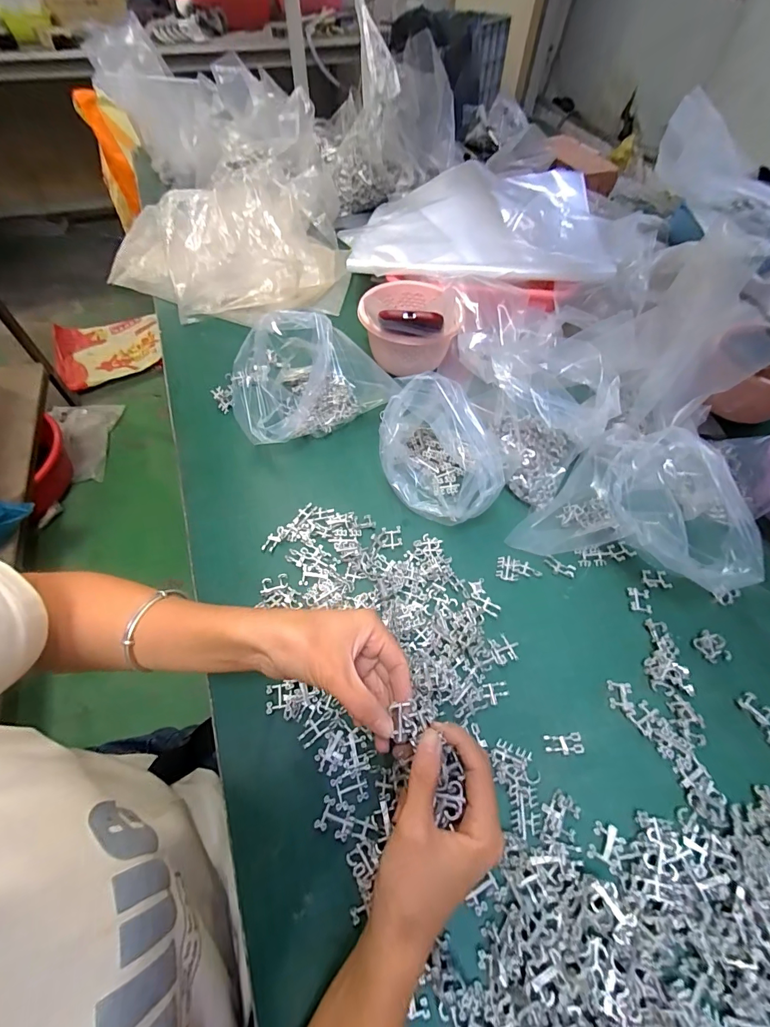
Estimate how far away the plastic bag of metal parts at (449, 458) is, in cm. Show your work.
Edge pixels: (443, 376), (443, 524)
Physical span ≈ 16.7 cm
Span in pixels = 524 − 376 = 148 px
Focal length ≈ 410 px
Distance from the camera = focal length × physical span ÷ span in pixels = 410 × 16.7 ÷ 148 = 46.3 cm
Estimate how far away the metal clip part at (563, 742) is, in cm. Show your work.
Edge pixels: (544, 746), (583, 743)
Physical span ≈ 3.4 cm
Span in pixels = √((583 − 544)² + (746 − 743)²) = 39 px
Distance from the camera = focal length × physical span ÷ span in pixels = 410 × 3.4 ÷ 39 = 35.7 cm
